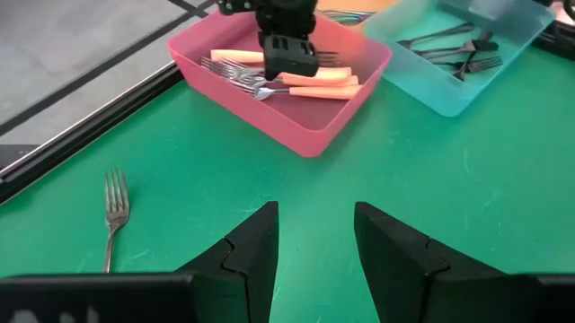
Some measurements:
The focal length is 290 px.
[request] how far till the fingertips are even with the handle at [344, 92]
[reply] 33.1 centimetres.
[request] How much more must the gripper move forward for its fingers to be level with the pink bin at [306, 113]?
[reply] 31.5 centimetres.
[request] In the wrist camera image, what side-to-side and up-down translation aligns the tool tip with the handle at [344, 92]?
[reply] Right 6.6 centimetres, up 0.9 centimetres.
